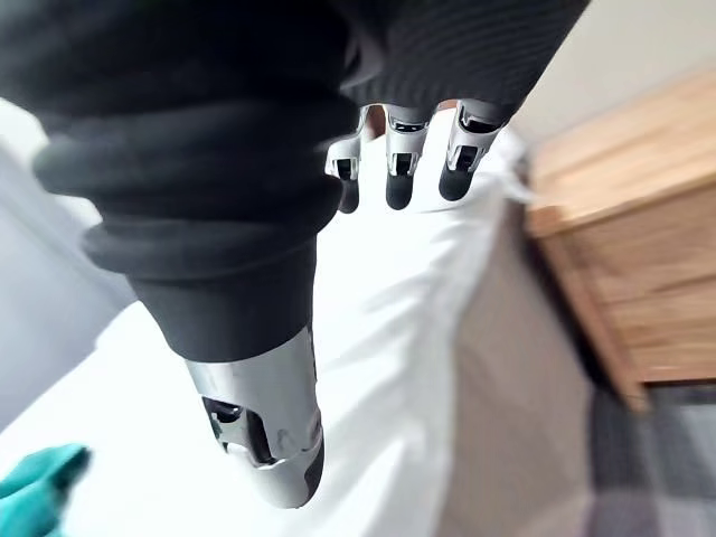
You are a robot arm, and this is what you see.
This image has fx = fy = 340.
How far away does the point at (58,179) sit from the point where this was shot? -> That's 5.4 cm.
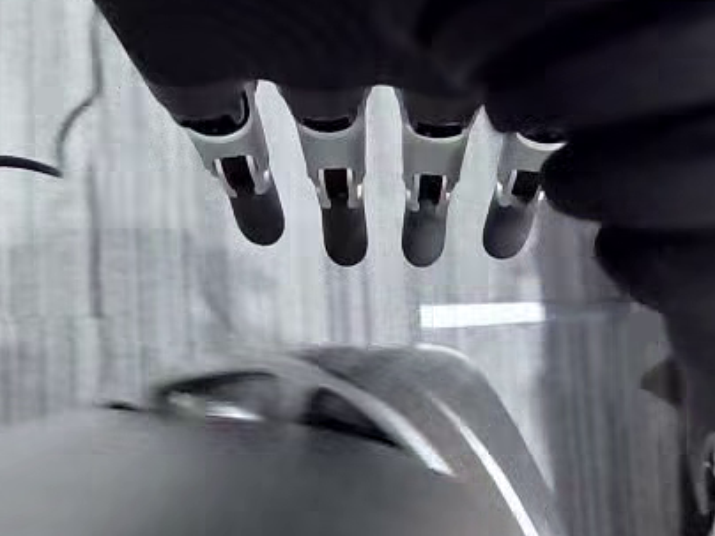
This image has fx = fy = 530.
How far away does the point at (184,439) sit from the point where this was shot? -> That's 14.8 cm.
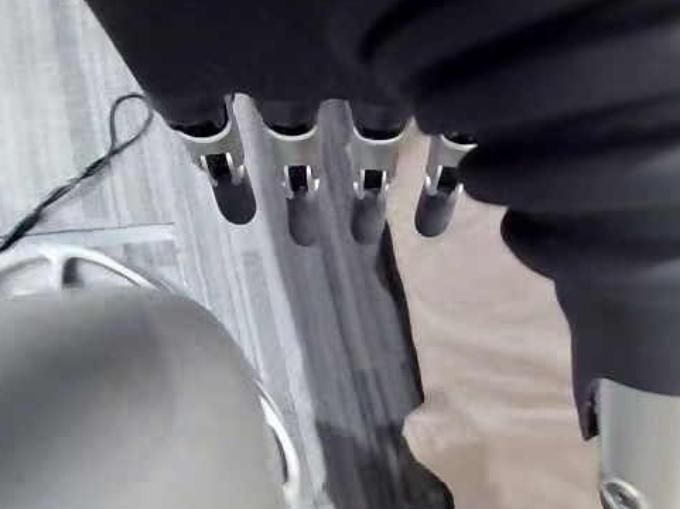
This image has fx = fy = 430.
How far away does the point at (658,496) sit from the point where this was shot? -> That's 6.3 cm.
